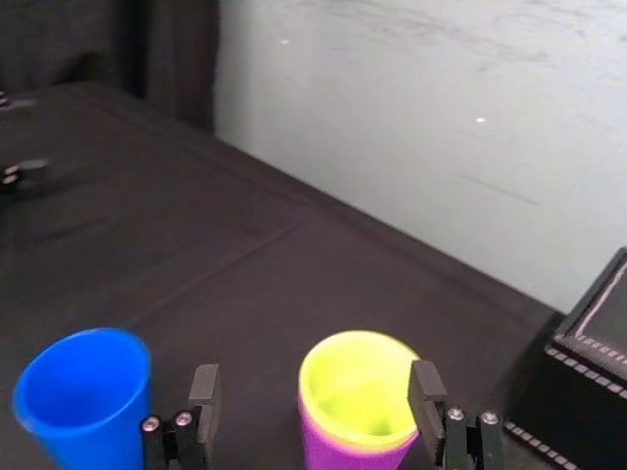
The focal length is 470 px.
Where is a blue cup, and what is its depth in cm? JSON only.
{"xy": [84, 406], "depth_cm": 28.1}
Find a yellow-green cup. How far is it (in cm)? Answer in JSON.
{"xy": [358, 393], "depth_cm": 27.6}
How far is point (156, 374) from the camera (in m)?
0.34
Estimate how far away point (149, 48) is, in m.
0.88
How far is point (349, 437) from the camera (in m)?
0.21
